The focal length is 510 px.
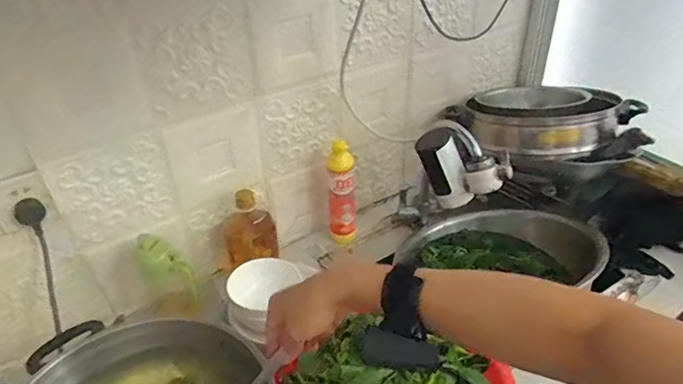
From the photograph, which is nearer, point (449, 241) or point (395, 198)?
point (449, 241)

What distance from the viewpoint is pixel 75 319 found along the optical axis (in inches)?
35.74

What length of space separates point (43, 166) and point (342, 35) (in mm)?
563

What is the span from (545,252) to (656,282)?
0.22 metres

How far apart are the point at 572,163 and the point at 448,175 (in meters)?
0.34

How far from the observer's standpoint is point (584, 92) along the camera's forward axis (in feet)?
4.34

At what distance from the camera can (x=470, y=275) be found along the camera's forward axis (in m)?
0.45

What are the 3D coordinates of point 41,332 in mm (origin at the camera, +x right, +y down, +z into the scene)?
(-529, 249, 896)

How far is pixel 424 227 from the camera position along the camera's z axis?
1.17m

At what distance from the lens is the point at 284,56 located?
92.3 centimetres

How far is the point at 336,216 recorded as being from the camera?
113.4 centimetres

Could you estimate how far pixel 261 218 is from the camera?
1.00 meters

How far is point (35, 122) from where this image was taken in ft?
2.39

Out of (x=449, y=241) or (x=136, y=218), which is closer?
(x=136, y=218)

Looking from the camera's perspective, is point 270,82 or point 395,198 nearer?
point 270,82

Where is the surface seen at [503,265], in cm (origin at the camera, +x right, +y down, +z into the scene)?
(35.1, 16.0, 110.1)

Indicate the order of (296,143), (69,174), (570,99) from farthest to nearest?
(570,99) > (296,143) > (69,174)

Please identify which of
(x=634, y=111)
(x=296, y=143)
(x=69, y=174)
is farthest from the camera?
(x=634, y=111)

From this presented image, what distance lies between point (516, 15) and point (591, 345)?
1061 millimetres

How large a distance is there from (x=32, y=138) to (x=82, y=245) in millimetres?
209

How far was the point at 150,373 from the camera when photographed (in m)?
0.69

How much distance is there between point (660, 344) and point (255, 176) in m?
0.77

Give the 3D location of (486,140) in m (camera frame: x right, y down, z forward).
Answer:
(0.323, -0.116, 1.133)
